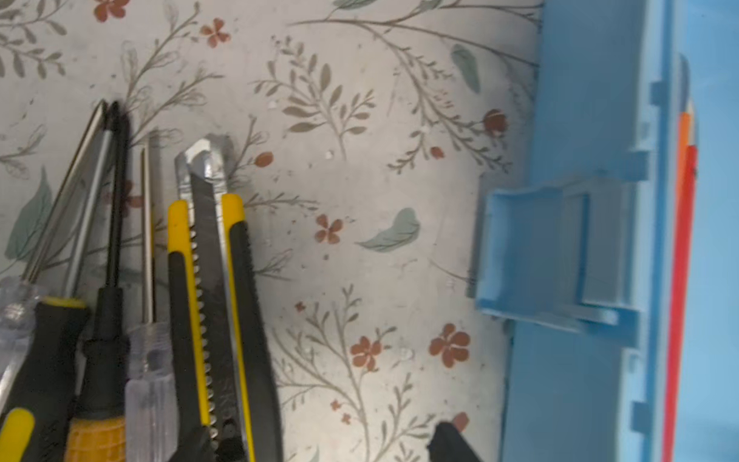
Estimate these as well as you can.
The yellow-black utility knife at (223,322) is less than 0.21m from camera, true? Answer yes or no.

Yes

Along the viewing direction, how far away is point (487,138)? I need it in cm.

~19.0cm

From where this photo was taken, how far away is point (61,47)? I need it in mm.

~153mm

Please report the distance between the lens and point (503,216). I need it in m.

~0.177m

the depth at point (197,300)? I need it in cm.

~14.6cm

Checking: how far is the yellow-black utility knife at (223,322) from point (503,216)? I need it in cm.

~11.8cm

